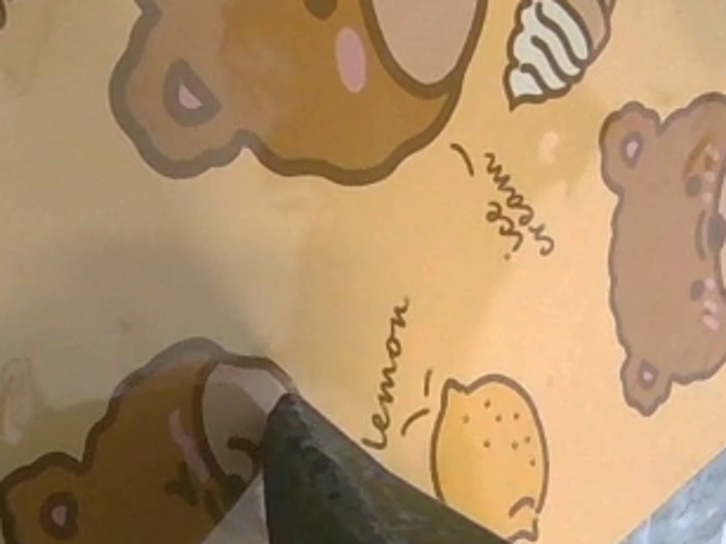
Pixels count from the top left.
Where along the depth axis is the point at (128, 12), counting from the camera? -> 13.3 cm.
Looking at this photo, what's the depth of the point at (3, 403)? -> 12.3 cm.
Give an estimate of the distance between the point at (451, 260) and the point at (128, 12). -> 7.1 cm.
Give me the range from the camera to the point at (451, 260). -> 17.7 cm.
